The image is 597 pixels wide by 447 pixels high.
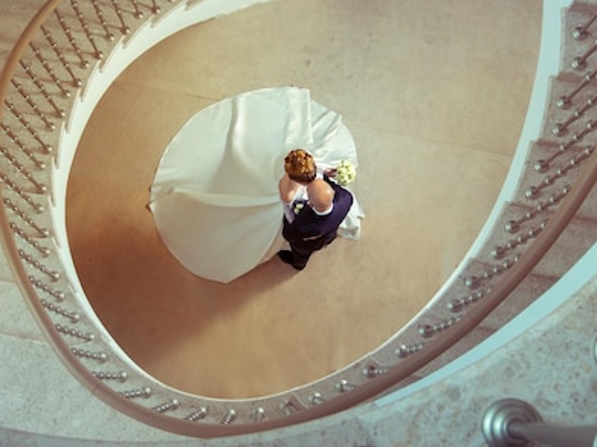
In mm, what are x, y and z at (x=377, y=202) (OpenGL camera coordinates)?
(710, 195, -6003)

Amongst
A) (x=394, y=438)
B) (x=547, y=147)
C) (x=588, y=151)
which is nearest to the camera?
(x=394, y=438)

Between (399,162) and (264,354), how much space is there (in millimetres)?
2097

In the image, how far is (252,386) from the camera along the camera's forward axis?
562 centimetres

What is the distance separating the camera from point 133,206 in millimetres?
5940

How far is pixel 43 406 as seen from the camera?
3.58 metres

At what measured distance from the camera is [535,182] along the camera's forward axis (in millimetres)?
3707

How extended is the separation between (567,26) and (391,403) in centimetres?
274

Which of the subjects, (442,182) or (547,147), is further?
(442,182)

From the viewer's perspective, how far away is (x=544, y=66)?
4.10 m

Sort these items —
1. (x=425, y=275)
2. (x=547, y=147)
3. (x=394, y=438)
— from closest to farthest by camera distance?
(x=394, y=438) → (x=547, y=147) → (x=425, y=275)

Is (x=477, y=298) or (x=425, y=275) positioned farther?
(x=425, y=275)

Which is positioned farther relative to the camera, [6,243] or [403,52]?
[403,52]

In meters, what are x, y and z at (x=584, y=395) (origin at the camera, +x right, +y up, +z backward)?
(0.77, -0.47, -1.86)

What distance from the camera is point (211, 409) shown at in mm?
3827

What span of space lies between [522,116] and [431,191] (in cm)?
116

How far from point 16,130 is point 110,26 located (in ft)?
3.79

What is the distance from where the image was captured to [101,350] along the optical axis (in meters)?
4.02

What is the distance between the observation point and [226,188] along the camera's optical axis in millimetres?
5918

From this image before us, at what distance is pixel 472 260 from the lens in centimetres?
377

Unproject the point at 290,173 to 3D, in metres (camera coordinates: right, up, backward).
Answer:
(-0.05, 0.34, -4.51)

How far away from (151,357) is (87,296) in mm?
756

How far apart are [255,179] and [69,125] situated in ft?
5.80
